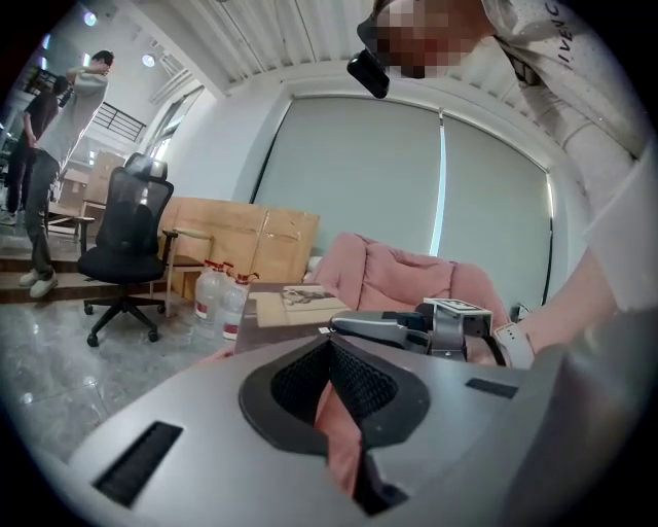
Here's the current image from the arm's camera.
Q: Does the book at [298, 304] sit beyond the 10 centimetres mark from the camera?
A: Yes
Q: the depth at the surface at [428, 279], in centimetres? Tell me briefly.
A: From where the picture was taken, the surface at [428, 279] is about 49.5 centimetres away.
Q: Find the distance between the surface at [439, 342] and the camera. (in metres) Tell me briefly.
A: The camera sees the surface at [439, 342] at a depth of 0.105 metres.
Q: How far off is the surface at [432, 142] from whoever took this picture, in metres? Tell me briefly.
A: In this image, the depth of the surface at [432, 142] is roughly 1.067 metres.
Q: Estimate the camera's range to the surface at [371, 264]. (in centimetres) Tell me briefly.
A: Seen from the camera, the surface at [371, 264] lies at a depth of 55.6 centimetres.
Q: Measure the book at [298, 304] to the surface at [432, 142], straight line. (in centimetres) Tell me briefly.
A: The distance separating the book at [298, 304] and the surface at [432, 142] is roughly 176.7 centimetres.
